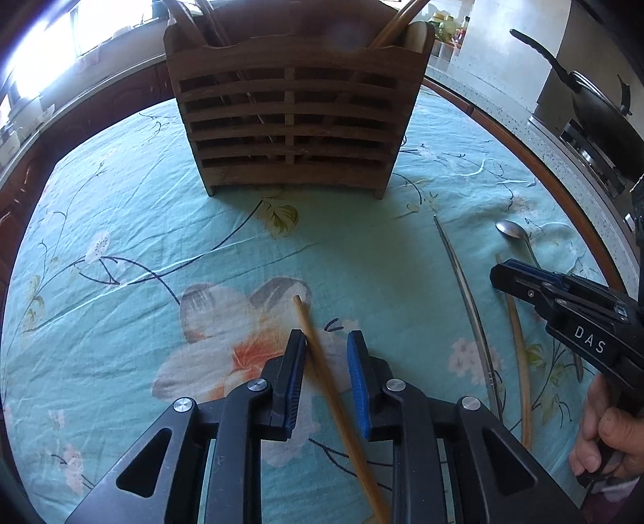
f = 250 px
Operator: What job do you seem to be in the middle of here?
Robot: It looks like I'm sorting chopsticks and other utensils into a holder.
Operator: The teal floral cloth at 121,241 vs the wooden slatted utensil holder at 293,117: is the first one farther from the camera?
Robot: Yes
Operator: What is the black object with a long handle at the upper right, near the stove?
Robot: It is a frying pan or wok.
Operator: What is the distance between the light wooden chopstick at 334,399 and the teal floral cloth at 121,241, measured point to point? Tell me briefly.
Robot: Approximately 19.9 cm.
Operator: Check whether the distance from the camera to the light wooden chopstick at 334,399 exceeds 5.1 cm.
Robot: Yes
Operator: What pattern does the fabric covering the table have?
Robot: Flowers and thin branches
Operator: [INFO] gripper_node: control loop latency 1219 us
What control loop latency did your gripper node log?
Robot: The gripper node logged a control loop latency of 1219 us.
